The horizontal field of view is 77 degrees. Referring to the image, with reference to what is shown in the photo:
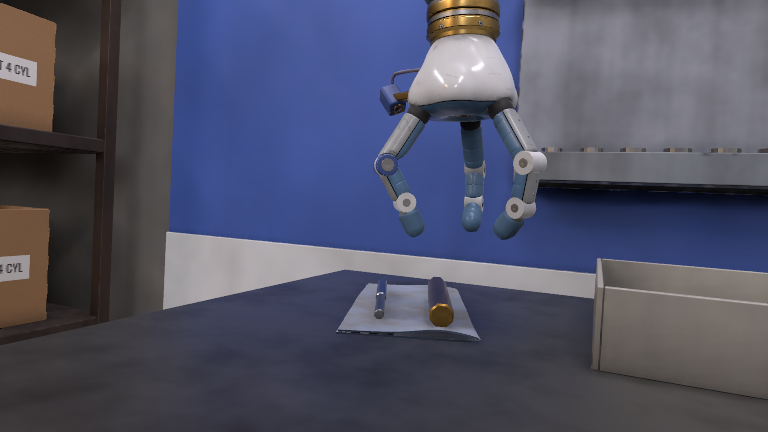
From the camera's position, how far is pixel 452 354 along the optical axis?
0.302 m

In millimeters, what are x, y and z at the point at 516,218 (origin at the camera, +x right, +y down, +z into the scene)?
(98, 2, 360)

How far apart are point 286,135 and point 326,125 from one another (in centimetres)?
9.4

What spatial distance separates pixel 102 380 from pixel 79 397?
20 mm

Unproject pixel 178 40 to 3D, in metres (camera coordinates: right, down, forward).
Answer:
(-0.465, -0.397, 1.101)

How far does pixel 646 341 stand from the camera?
0.275 m

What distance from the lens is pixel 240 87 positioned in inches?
40.60

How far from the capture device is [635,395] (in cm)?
25.0

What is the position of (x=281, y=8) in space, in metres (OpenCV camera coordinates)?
(-0.209, -0.422, 0.989)

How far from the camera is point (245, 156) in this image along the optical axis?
102.6 centimetres

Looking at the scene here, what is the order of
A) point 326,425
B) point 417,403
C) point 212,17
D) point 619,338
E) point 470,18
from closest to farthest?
point 326,425 < point 417,403 < point 619,338 < point 470,18 < point 212,17

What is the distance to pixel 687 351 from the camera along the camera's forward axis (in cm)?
26.7

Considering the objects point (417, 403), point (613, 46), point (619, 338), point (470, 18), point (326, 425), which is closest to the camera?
point (326, 425)

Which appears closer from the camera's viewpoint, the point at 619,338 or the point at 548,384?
the point at 548,384

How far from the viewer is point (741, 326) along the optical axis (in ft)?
0.842

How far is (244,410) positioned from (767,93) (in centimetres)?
77.1

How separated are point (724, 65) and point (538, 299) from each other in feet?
1.513

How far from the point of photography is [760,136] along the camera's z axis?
0.659 m

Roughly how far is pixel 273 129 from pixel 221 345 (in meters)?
0.758

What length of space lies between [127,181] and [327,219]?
59.6cm

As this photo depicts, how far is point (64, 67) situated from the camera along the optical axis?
130.3 centimetres

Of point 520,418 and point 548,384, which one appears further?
point 548,384

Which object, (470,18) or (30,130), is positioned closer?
(470,18)
